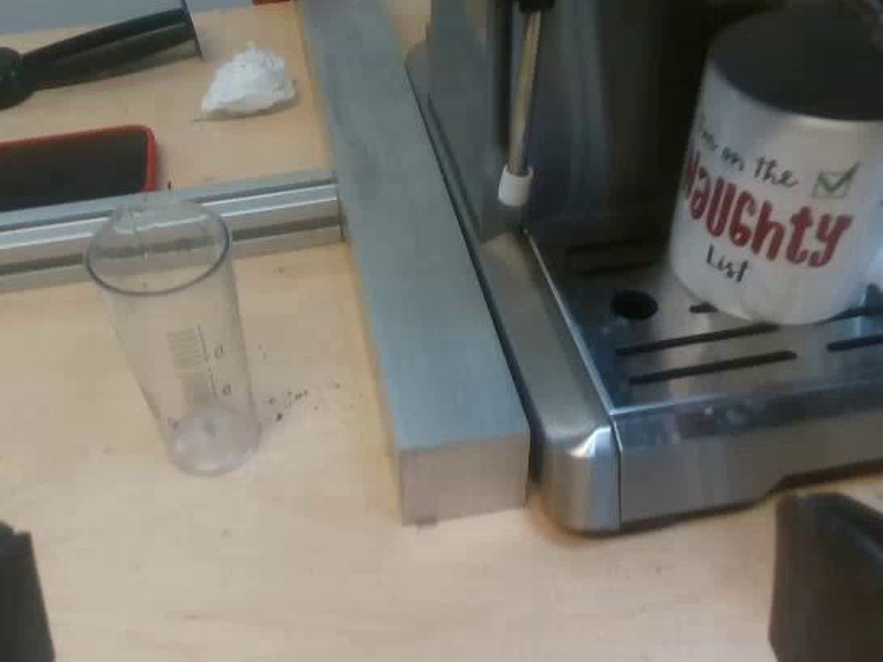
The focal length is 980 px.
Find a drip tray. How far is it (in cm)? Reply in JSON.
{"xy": [703, 376], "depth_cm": 37.7}
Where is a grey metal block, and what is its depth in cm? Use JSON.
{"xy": [413, 293], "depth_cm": 42.4}
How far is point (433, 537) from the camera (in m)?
0.391
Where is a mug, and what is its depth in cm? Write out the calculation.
Location: (779, 181)
Edge pixels: (776, 12), (776, 322)
Span in the image = 322 − 12 = 310 px
Actual span ≈ 11.5 cm
Depth = focal length × actual span ÷ span in the image = 980 × 11.5 ÷ 310 = 36.4 cm
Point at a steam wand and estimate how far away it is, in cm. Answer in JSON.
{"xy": [516, 116], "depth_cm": 39.2}
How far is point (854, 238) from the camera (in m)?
0.356
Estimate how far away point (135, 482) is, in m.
0.417
